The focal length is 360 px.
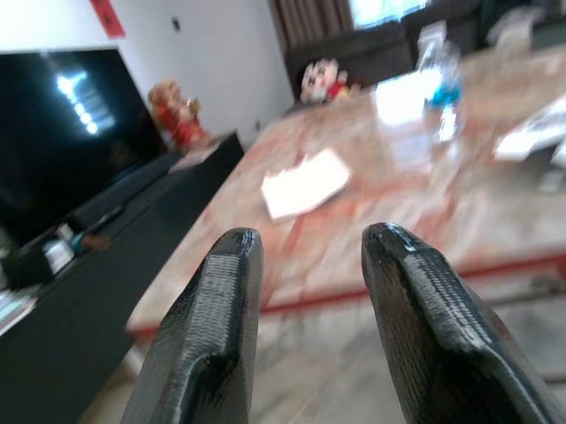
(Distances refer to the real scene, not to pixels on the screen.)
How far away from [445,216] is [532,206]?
0.229 feet

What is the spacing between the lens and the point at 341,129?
767 millimetres

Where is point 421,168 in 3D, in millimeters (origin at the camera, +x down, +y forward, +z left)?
(-51, 451, -169)

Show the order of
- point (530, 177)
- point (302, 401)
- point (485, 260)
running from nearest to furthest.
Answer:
point (485, 260) → point (530, 177) → point (302, 401)

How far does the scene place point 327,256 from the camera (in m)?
0.346

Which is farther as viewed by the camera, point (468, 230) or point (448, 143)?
point (448, 143)

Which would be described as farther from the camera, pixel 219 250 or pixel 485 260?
pixel 485 260

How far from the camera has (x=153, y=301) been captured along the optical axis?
388 mm

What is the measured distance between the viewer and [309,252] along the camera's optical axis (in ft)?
1.194

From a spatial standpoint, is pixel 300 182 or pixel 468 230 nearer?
pixel 468 230

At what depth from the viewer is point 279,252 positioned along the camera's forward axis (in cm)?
38.5

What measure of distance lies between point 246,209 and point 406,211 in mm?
243

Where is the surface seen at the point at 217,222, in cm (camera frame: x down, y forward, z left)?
(2.0, 52.5, 10.0)

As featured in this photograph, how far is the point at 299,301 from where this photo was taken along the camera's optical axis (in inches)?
12.16

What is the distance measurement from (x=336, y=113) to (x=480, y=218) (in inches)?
25.69

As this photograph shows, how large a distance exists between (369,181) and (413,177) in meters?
0.057

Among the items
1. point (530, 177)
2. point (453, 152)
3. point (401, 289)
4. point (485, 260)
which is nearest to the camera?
point (401, 289)

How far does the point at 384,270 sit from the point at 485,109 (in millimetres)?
586

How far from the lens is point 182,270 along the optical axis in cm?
42.7

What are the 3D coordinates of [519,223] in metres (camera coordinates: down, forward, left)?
(0.012, 0.295, -0.191)

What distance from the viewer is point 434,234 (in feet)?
1.047

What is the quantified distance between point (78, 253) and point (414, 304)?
3.995 ft

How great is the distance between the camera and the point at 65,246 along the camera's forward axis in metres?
1.063
